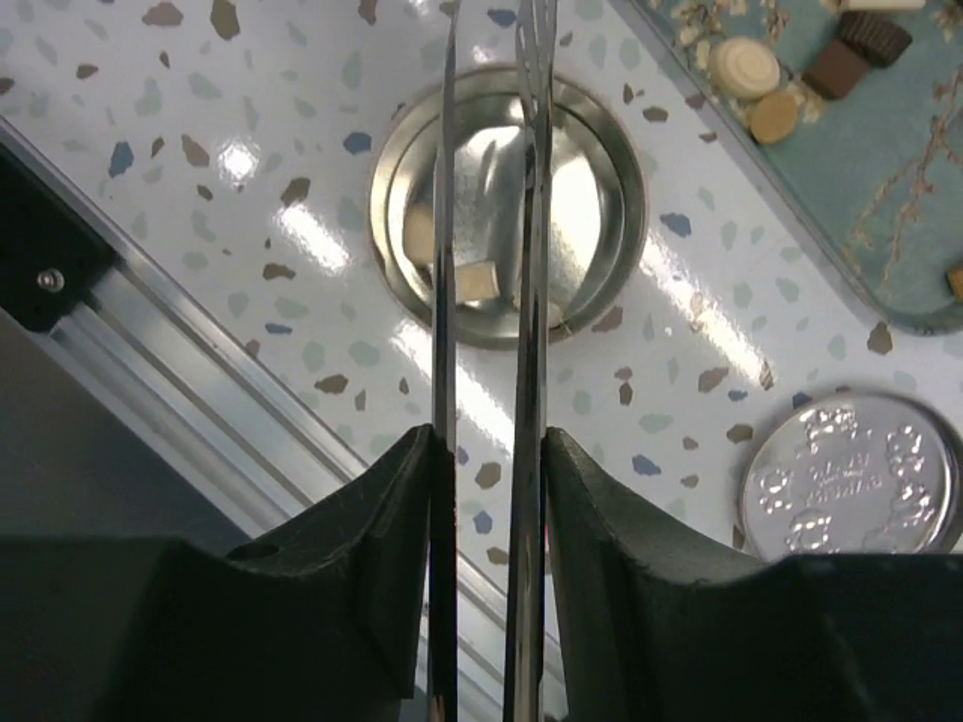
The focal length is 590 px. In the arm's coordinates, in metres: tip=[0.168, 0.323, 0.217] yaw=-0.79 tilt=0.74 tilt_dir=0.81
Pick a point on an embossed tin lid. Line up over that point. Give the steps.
Embossed tin lid: pixel (858, 474)
Going straight down, the gripper lands at: (500, 353)
Offset right in the picture: about 0.222 m
Offset up in the picture: about -0.076 m
Picture right, in the arm's axes = (cos(yaw), sin(yaw)) = (cos(-0.79), sin(-0.79)) = (0.704, -0.710)
Picture up, in the arm's axes = (-sin(yaw), cos(yaw)) = (0.710, 0.704)
Move = offset right * picture right + offset up * picture up = 0.222 * (0.704, -0.710) + (-0.076) * (0.710, 0.704) = (0.102, -0.211) m
Target = tip + move = (0.168, 0.323) + (0.102, -0.211) = (0.270, 0.112) m
Distance to move = sqrt(0.102^2 + (-0.211)^2) = 0.234 m
Lined up before the move (within 0.02 m)? 0.234 >= 0.02, so no
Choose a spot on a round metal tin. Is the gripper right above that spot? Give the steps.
Round metal tin: pixel (596, 239)
Going straight down, the gripper lands at: (500, 353)
Offset right in the picture: about 0.055 m
Offset up in the picture: about 0.065 m
Picture right, in the arm's axes = (cos(yaw), sin(yaw)) = (cos(-0.79), sin(-0.79)) = (0.704, -0.710)
Picture up, in the arm's axes = (-sin(yaw), cos(yaw)) = (0.710, 0.704)
Move = offset right * picture right + offset up * picture up = 0.055 * (0.704, -0.710) + 0.065 * (0.710, 0.704) = (0.085, 0.007) m
Target = tip + move = (0.168, 0.323) + (0.085, 0.007) = (0.253, 0.330) m
Distance to move = sqrt(0.085^2 + 0.007^2) = 0.085 m
Lined up (within 0.02 m)? 0.085 >= 0.02, so no
